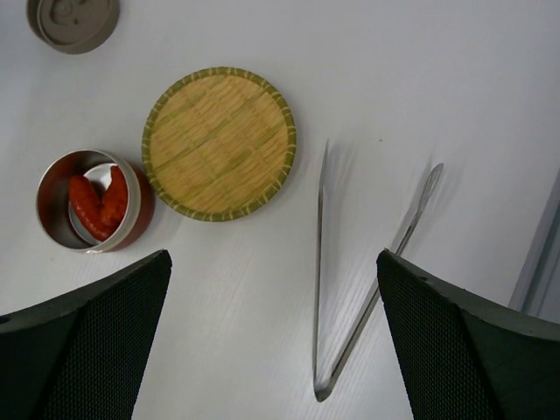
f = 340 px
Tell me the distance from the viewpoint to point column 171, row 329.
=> 392 millimetres
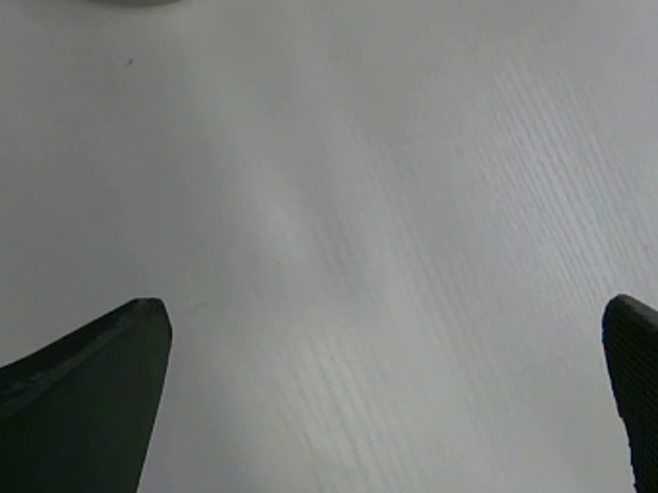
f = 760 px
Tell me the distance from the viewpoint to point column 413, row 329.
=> 340 millimetres
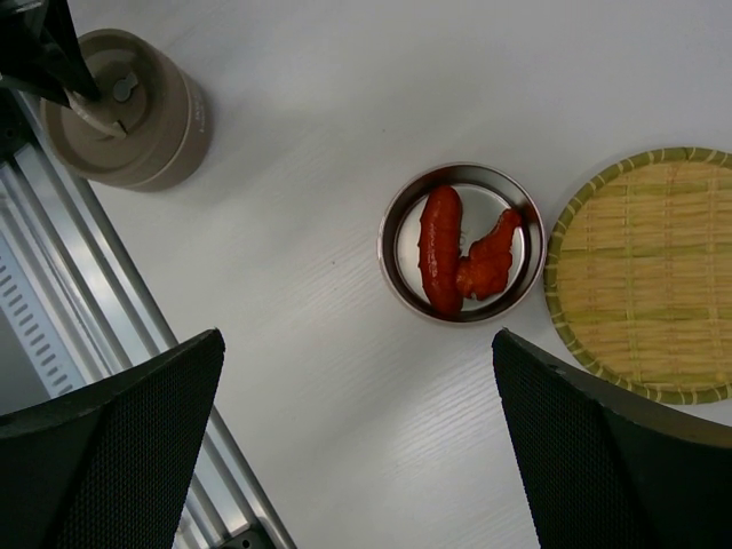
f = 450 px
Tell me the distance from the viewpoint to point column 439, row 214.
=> 322 millimetres
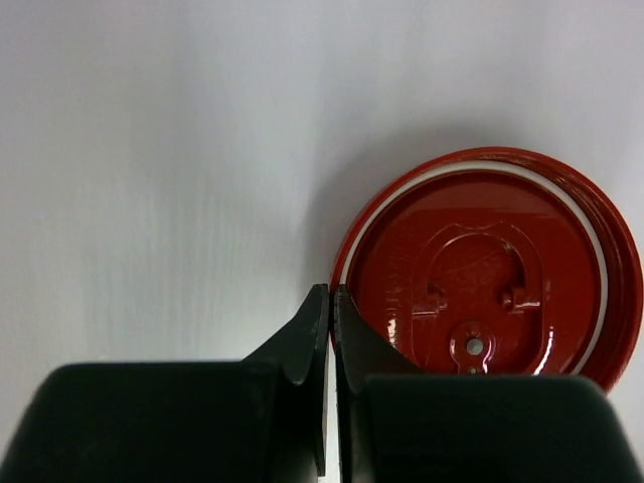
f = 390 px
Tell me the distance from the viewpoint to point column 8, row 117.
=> 125 millimetres
